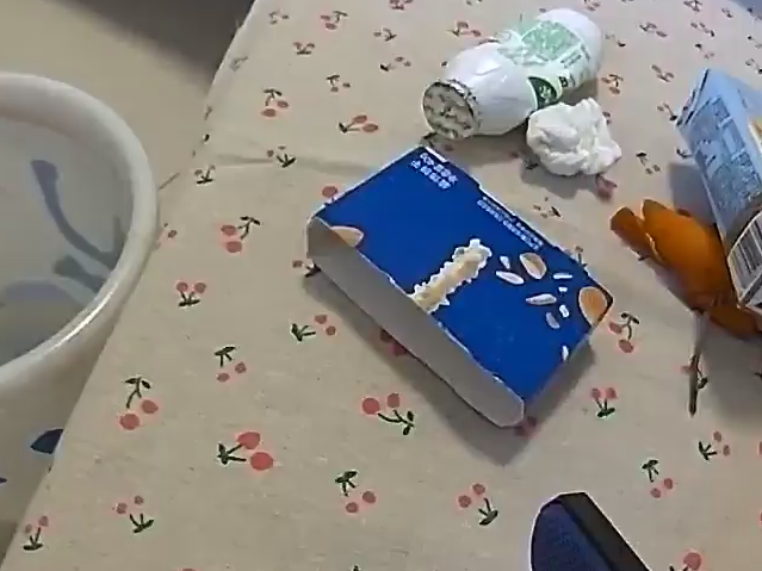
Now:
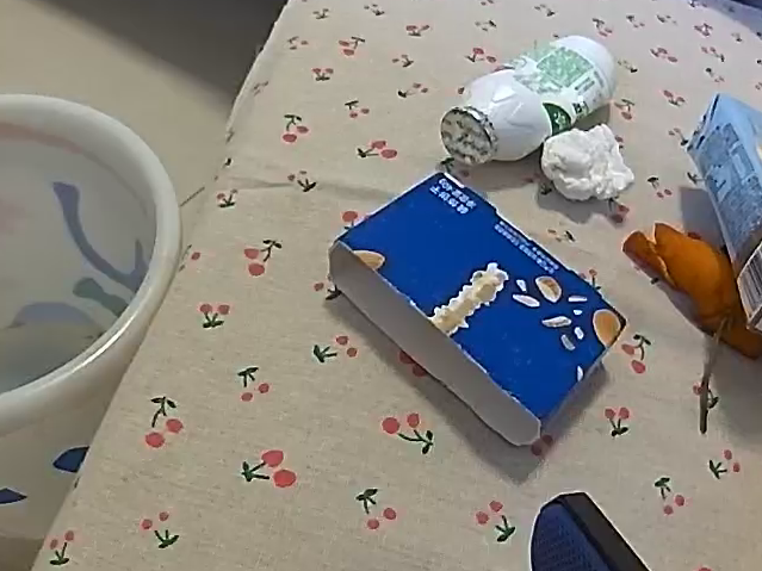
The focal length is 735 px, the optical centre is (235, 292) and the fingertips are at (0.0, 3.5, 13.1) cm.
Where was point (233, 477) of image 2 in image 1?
[209, 459]
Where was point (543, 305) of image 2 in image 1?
[527, 282]
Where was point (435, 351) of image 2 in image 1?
[416, 329]
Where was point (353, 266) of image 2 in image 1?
[331, 243]
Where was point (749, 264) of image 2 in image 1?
[739, 241]
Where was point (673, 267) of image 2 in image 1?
[661, 244]
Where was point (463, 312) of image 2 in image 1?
[444, 290]
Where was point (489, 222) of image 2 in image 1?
[472, 197]
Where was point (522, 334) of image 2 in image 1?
[506, 312]
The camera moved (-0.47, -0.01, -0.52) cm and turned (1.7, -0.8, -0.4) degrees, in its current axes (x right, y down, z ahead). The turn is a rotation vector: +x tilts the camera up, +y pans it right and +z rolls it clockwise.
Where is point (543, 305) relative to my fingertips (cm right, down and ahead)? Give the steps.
In image 1: (527, 282)
Lens distortion: too large to triangulate
Depth: about 22.5 cm
Right of the camera: about 10.1 cm
Down from the camera: about 0.4 cm
From the fingertips = (right, down, depth) - fingertips = (10.1, 0.4, 22.5) - (0.0, 3.5, 13.1) = (10.1, -3.1, 9.4) cm
If I closed now, would that point be between the fingertips? no
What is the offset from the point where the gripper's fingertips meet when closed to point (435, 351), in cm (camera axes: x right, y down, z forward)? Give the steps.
In image 1: (416, 329)
Lens distortion: small
Without the rotation = (416, 329) rotated by (-1.7, 0.8, 0.4) degrees = (427, 352)
Shift in x = 427 - 435 = -8 px, too small to triangulate
Depth: about 22.4 cm
Right of the camera: about 6.3 cm
Down from the camera: about 1.8 cm
From the fingertips = (right, down, depth) - fingertips = (6.3, 1.8, 22.4) - (0.0, 3.5, 13.1) = (6.3, -1.7, 9.3) cm
If I closed now, would that point be between the fingertips? no
